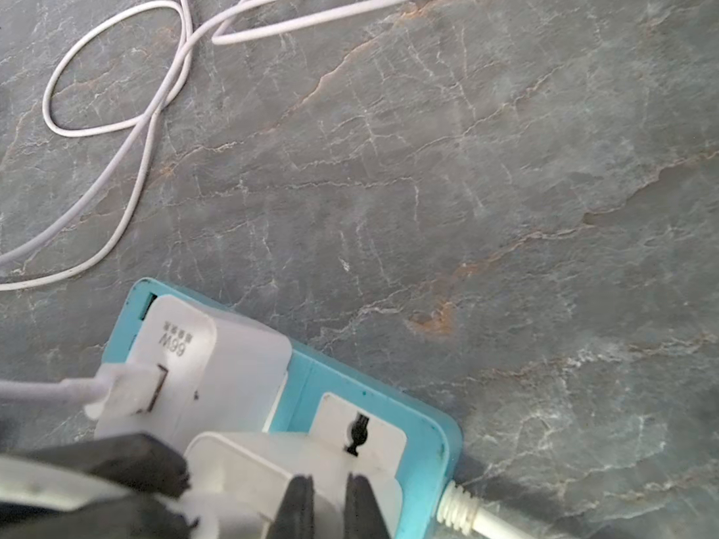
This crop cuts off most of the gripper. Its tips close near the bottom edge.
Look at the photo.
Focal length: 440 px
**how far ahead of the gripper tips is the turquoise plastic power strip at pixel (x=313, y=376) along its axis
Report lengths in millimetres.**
62 mm

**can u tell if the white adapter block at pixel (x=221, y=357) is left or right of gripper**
Left

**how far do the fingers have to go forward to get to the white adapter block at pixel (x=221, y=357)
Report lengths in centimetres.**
4.8 cm

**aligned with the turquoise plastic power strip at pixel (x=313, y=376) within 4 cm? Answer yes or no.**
Yes

